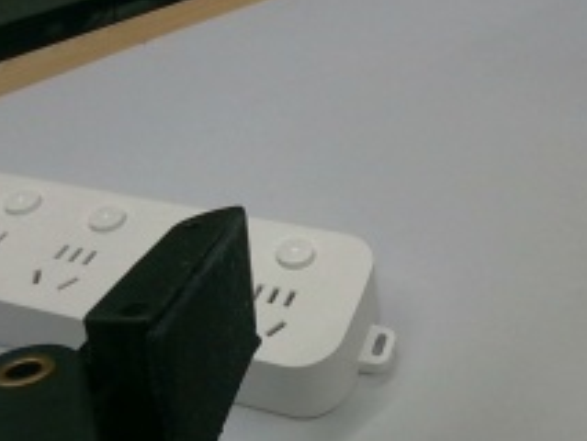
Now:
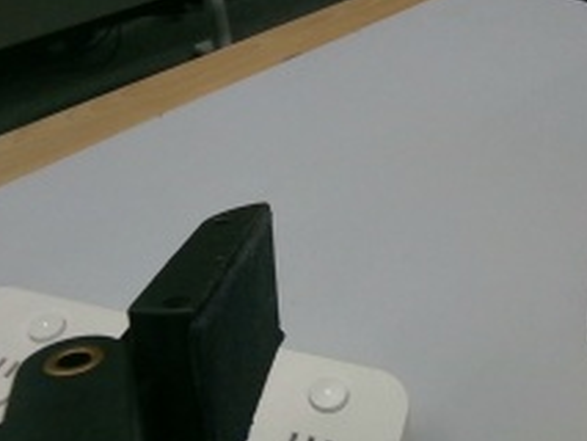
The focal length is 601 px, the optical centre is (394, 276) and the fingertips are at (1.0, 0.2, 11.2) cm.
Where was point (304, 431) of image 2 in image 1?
[270, 283]
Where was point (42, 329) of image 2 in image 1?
[18, 203]
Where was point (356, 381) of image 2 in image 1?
[323, 242]
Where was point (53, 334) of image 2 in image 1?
[28, 209]
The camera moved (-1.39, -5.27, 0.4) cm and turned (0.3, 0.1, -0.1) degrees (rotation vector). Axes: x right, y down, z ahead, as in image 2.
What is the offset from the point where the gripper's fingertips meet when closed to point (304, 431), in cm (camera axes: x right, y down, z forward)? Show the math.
Same point in image 1: (270, 283)
Lens distortion: small
With the camera's turn undone = (270, 283) rotated by (-0.3, -0.1, 0.1) degrees = (269, 286)
Parallax in y = 286 - 431 = -145 px
Pixels from centre = 286 - 276 = 10 px
Depth = (focal length × move down - pixels from centre × move ahead) / parallax = (601 × (-5.27) - 10 × 0.4) / (-145) = (-3167.27 - 4) / (-145) = -3171.27 / (-145) = 21.9 cm
Right of the camera = (x - centre x) × depth / focal length = (304 - 394) × 21.9 / 601 = -3.3 cm
Down from the camera = (y - centre y) × depth / focal length = (431 - 276) × 21.9 / 601 = 5.6 cm
Offset = (right, down, depth) - fingertips = (-3.3, 5.6, 21.9) - (1.0, 0.2, 11.2) = (-4.3, 5.4, 10.7) cm
Between the fingers? no
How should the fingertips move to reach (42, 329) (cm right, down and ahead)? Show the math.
Same point in image 1: (18, 203)
Lens distortion: small
With the camera's turn undone = (18, 203) rotated by (-0.3, -0.1, 0.1) degrees = (17, 205)
Parallax in y = 205 - 329 = -124 px
Pixels from centre = 205 - 276 = -71 px
Depth = (focal length × move down - pixels from centre × move ahead) / parallax = (601 × (-5.27) - (-71) × 0.4) / (-124) = (-3167.27 - (-28.4)) / (-124) = -3138.87 / (-124) = 25.3 cm
Right of the camera ≈ -15.0 cm
Down from the camera ≈ 2.3 cm
Offset = (right, down, depth) - fingertips = (-15.0, 2.3, 25.3) - (1.0, 0.2, 11.2) = (-16.0, 2.1, 14.1) cm
Between the fingers? no
